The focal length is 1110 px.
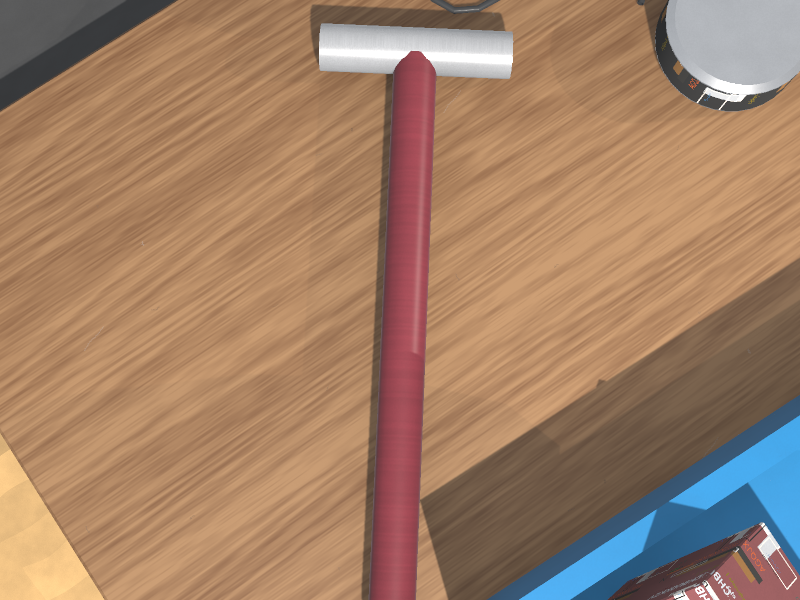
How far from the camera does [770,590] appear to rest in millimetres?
510

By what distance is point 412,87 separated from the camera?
625 millimetres

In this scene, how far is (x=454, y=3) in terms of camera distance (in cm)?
66.2

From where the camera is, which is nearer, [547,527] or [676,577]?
[676,577]

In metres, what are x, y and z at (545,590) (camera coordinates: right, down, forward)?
(0.069, 0.138, 0.526)

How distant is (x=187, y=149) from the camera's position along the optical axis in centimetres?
64.3

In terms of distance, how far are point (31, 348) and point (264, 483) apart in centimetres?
15.2

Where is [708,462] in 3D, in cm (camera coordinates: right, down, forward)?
(16.2, 8.5, 58.1)

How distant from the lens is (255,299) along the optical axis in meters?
0.627

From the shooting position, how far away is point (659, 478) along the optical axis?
0.610 metres

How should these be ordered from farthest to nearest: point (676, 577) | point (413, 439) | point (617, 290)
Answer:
point (617, 290), point (413, 439), point (676, 577)

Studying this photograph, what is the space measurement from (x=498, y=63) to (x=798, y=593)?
322mm

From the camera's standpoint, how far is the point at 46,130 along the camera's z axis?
64.5 centimetres

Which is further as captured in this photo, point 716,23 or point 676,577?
point 716,23

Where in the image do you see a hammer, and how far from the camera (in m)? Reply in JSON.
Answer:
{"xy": [406, 260], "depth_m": 0.606}

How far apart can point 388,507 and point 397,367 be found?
7.4 centimetres

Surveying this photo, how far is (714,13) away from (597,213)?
0.423 feet

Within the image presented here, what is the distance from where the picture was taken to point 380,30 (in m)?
0.632
